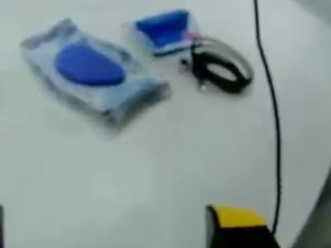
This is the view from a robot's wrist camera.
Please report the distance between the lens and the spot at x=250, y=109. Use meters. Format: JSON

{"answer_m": 0.339}

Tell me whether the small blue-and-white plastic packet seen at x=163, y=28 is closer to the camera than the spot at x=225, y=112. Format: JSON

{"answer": false}

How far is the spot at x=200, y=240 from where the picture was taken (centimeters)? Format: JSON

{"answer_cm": 19.2}

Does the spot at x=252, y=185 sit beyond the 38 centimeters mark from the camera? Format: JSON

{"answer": false}

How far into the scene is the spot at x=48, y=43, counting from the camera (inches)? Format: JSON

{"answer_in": 12.3}

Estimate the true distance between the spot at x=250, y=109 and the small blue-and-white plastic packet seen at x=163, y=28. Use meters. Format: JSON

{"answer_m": 0.204}

